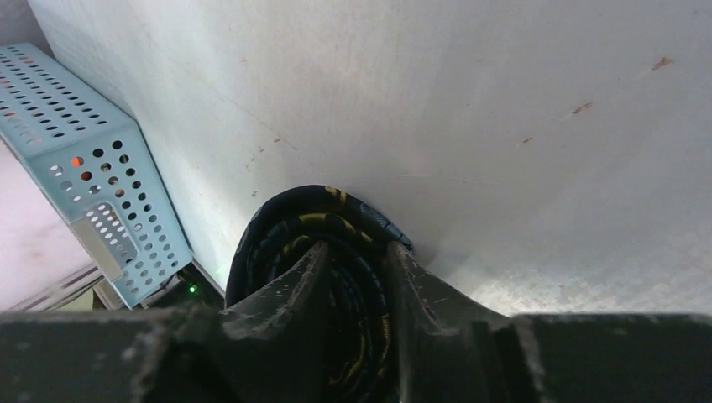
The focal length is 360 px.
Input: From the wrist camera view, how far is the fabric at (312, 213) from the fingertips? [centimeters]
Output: 2.3 cm
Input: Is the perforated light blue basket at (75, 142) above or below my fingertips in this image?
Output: Above
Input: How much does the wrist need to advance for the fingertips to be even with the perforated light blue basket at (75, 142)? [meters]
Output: 0.131 m
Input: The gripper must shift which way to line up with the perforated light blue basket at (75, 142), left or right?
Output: Left
